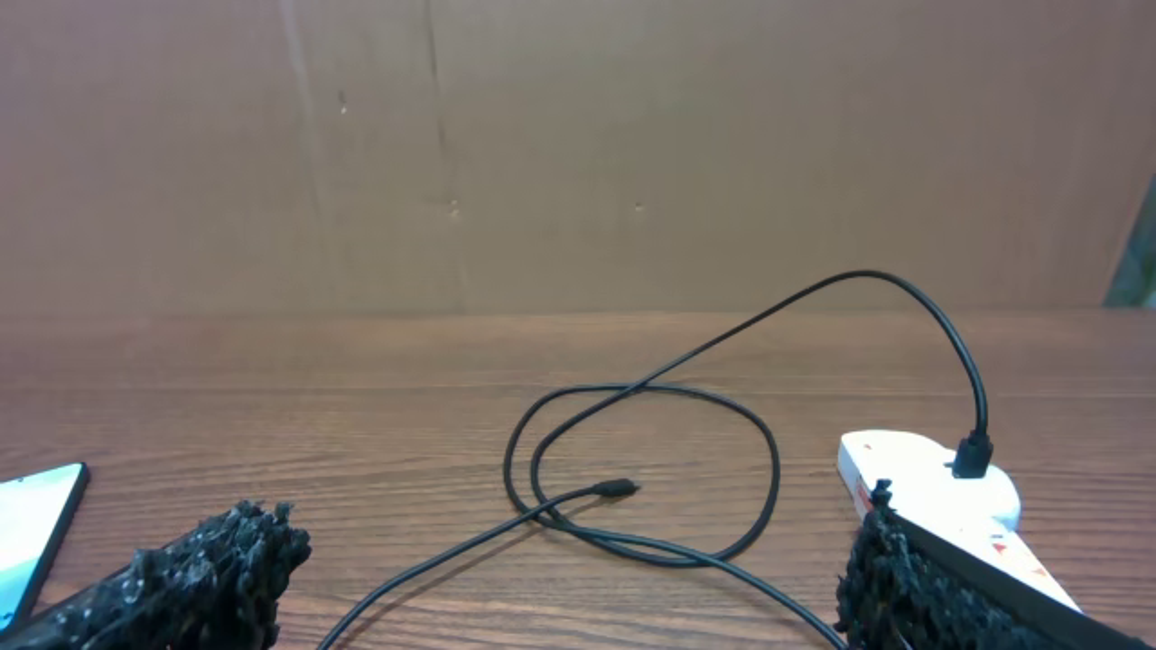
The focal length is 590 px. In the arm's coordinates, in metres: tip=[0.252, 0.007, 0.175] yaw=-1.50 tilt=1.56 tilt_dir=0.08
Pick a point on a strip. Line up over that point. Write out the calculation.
Strip: at (940, 497)
Going straight down, the gripper lands: below the image
Error right in the image ≈ 0.172 m
Error up in the image ≈ 0.151 m
Image right, in the arm's axes = (cos(yaw), sin(yaw)) = (cos(-1.50), sin(-1.50)) = (0.071, -0.997)
Image up, in the arm's axes = (-sin(yaw), cos(yaw)) = (0.997, 0.071)
Move = error right × image right + error up × image up = 0.172 × (0.071, -0.997) + 0.151 × (0.997, 0.071) = (0.163, -0.161) m
Goal = tip + move = (0.252, 0.007) + (0.163, -0.161) = (0.415, -0.154) m
Length of the move = √(0.163² + (-0.161)²) = 0.229 m
Lined up before the move (within 0.02 m)? 0.229 ≥ 0.02, so no
